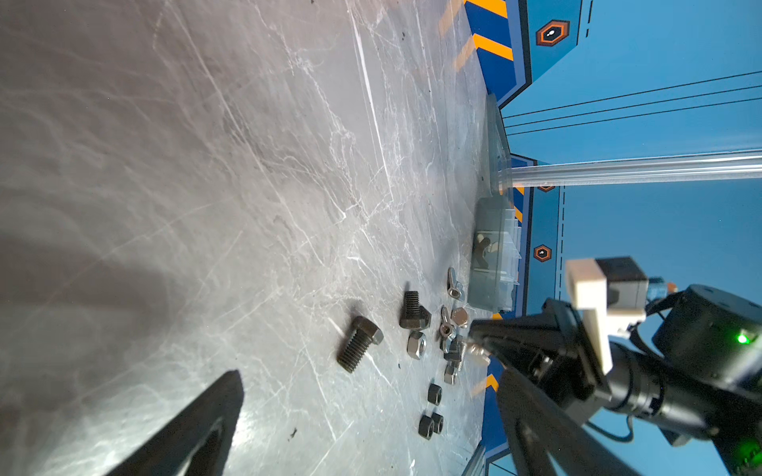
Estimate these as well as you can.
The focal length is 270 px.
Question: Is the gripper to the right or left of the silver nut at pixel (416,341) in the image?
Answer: Left

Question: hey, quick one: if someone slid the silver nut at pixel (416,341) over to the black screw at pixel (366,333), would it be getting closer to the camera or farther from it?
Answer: Closer

